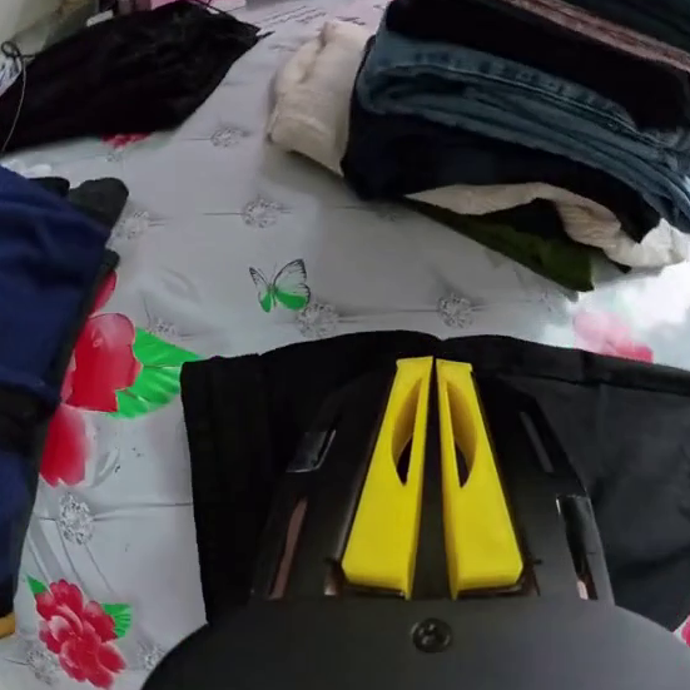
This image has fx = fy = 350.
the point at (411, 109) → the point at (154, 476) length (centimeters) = 32
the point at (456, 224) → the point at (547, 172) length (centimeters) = 10
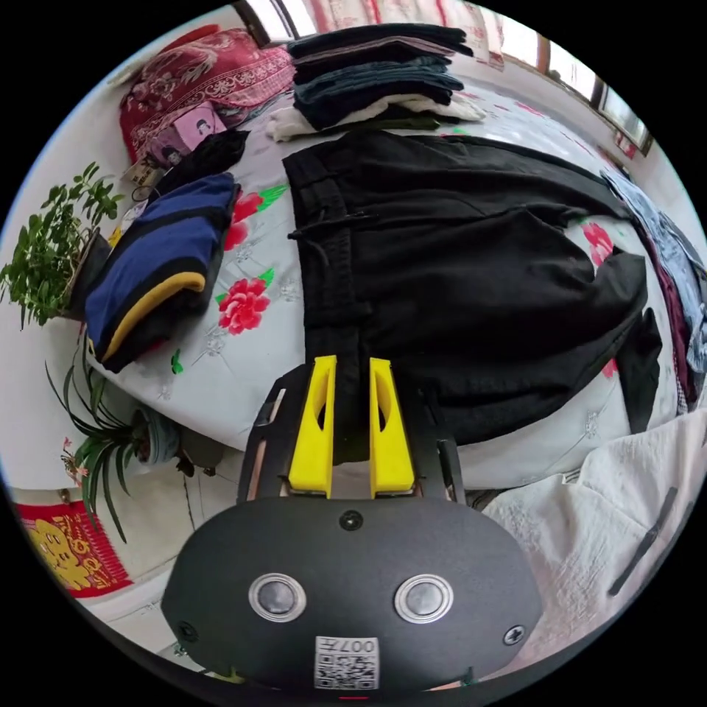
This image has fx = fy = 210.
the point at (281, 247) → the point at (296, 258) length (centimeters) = 3
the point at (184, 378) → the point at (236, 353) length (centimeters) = 11
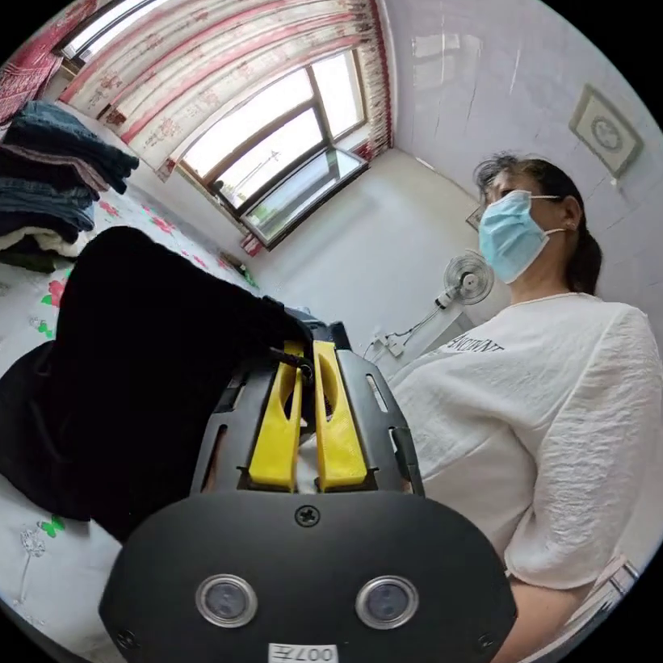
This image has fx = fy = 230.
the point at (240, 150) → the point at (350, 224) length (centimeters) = 144
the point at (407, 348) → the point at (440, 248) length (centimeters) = 115
